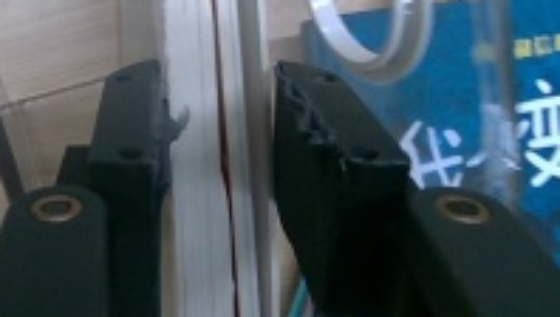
<question>Guess how far the spot at pixel (137, 284) is from the lens.</question>
<answer>roughly 8.3 centimeters</answer>
<question>What is the distance between the camera and the spot at pixel (94, 267)?</question>
<answer>roughly 6.3 centimeters</answer>
<question>Distance between the spot at pixel (94, 267) and the spot at pixel (306, 312) please</question>
<answer>roughly 18.6 centimeters</answer>
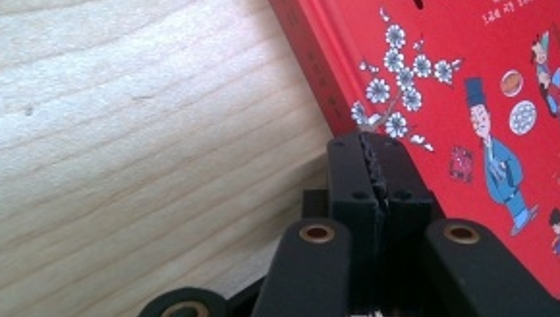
<question>Guess how far the red book at (532, 93) is from the lens.</question>
<answer>roughly 13.5 centimeters</answer>
<question>What is the distance between the camera and the wooden table at (87, 115)?</question>
<answer>roughly 8.5 centimeters</answer>
<question>Distance between the red book at (532, 93) and the wooden table at (87, 115) please</question>
<answer>roughly 13.4 centimeters</answer>
